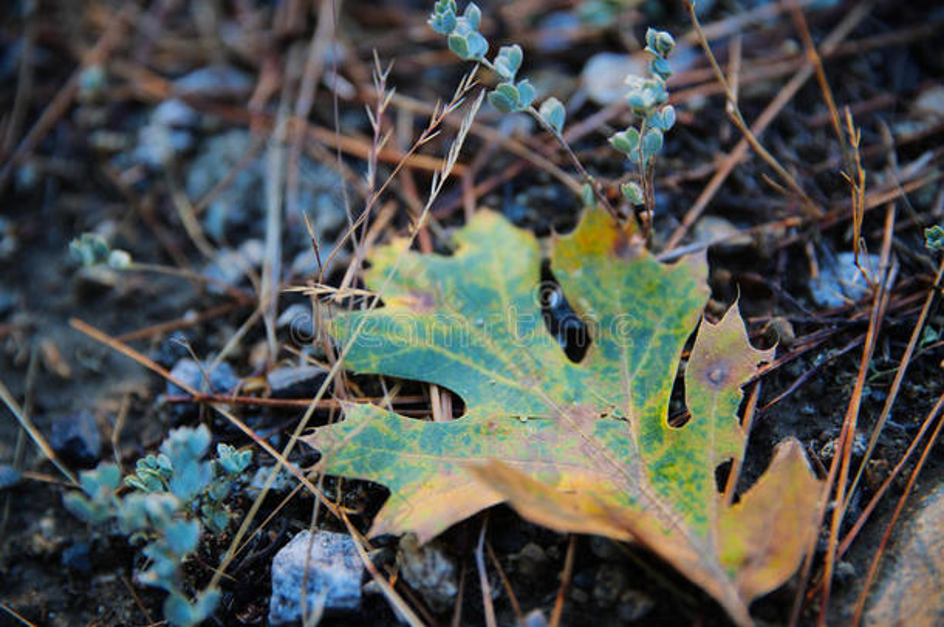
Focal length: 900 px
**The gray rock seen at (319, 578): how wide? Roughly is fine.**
2 centimetres

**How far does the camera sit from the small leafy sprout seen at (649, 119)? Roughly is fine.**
20 centimetres

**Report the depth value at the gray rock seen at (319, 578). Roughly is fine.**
19 centimetres

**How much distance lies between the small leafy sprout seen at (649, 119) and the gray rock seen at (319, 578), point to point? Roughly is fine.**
12 centimetres

